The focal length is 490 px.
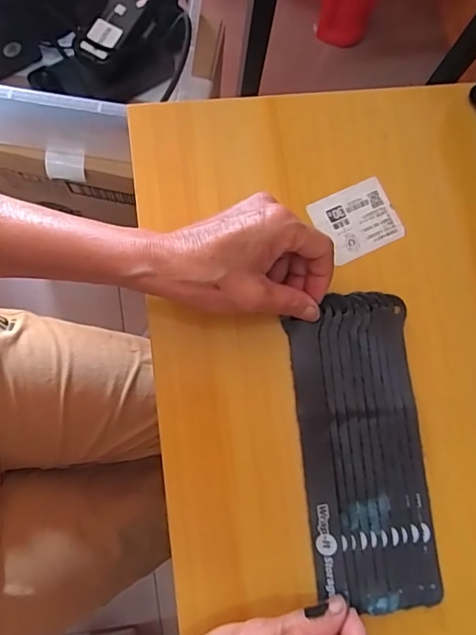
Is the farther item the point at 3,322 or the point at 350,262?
the point at 3,322

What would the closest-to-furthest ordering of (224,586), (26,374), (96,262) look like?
(96,262) → (224,586) → (26,374)

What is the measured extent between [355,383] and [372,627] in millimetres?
150

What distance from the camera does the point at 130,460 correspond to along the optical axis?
54.3cm

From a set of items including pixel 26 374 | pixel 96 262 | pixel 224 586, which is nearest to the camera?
pixel 96 262

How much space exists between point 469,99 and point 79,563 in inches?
19.84

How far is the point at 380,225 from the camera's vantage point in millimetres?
351

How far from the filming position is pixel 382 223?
35.1 cm

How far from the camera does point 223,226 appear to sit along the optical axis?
28.3 cm

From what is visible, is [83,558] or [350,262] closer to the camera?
[350,262]

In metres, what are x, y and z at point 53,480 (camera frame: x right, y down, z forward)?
(-0.181, 0.159, 0.475)

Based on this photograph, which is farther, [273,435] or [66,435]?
[66,435]

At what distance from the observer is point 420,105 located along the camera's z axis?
36.8cm

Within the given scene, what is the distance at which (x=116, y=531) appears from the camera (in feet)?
1.470

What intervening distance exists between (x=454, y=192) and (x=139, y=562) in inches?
17.21

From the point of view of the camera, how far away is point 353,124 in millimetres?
358

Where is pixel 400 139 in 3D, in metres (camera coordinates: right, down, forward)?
(0.122, -0.134, 0.365)

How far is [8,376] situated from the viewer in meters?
0.410

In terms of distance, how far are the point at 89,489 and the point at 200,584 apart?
0.213 meters

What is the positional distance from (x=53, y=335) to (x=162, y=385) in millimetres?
168

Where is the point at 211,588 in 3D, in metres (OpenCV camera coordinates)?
(-0.016, 0.168, 0.301)

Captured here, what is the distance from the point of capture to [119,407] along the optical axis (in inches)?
17.14

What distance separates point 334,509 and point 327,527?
0.47 inches
